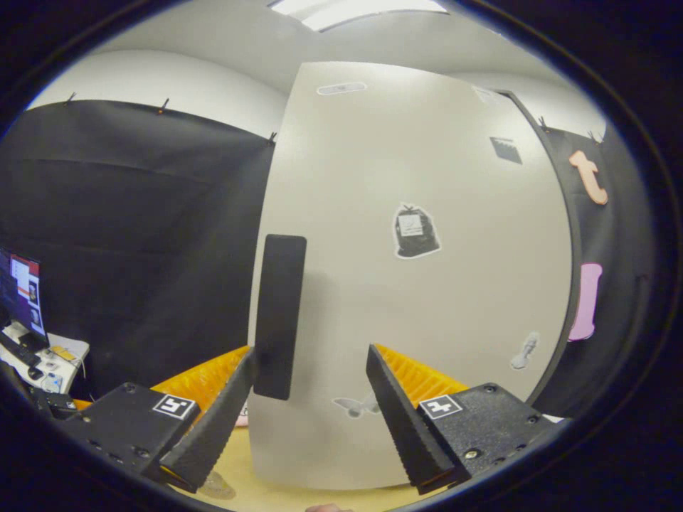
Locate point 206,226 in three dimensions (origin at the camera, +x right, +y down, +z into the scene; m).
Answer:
(-0.535, -0.140, 0.790)

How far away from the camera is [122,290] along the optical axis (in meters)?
0.558

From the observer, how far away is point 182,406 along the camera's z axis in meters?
0.053

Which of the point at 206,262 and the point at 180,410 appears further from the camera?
the point at 206,262

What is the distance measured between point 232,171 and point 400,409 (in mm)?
1147

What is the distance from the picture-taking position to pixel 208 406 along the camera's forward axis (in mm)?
65

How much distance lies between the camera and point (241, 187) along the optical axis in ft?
3.129

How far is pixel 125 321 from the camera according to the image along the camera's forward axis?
528mm

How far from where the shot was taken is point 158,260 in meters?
0.628

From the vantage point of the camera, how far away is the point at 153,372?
506 mm

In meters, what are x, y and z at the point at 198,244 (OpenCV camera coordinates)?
(-0.545, -0.052, 0.751)

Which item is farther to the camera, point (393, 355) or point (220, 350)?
point (220, 350)

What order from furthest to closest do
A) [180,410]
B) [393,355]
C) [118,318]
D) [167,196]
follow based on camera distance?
[167,196] > [118,318] > [393,355] > [180,410]

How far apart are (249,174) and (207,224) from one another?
0.388 metres

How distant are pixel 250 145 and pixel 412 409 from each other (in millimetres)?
1352

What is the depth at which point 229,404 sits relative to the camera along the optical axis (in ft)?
0.256

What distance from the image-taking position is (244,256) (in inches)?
35.11

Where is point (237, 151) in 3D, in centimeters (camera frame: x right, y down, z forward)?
(-51.7, -62.7, 98.3)

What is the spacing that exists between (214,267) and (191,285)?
12.9 centimetres

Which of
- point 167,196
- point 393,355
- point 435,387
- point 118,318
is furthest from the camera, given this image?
point 167,196

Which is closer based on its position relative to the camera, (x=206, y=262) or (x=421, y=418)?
(x=421, y=418)

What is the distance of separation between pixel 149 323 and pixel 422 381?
0.866m

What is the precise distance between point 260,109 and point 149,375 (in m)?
2.059
